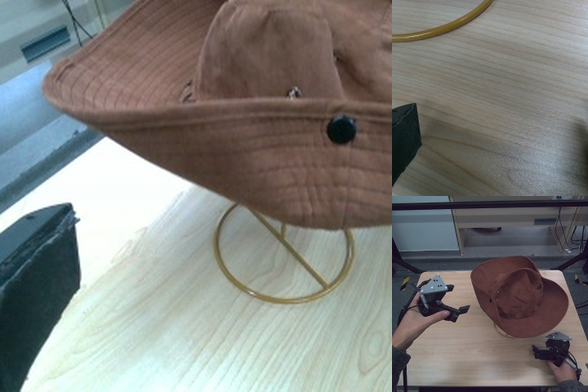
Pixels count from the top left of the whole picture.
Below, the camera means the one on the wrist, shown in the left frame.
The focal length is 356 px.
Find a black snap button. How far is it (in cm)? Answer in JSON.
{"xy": [342, 128], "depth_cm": 16.1}
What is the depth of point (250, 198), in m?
0.16
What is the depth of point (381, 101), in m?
0.20
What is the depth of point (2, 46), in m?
1.25
